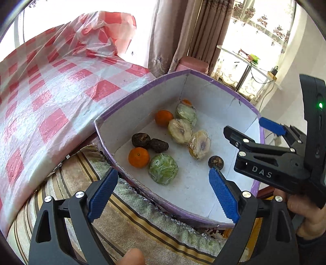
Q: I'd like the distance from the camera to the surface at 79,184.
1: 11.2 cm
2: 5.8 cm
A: 1
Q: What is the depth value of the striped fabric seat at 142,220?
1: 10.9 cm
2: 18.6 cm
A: 1
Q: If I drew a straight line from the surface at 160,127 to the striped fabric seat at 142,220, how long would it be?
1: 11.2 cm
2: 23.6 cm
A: 2
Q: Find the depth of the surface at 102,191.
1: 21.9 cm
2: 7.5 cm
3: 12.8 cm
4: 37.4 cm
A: 2
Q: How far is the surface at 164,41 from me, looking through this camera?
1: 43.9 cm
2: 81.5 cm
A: 2
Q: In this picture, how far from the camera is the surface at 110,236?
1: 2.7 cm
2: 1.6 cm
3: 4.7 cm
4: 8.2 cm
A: 4
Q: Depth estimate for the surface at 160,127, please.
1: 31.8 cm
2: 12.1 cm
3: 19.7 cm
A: 1
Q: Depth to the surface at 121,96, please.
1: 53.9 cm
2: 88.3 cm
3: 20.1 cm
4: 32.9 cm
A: 3
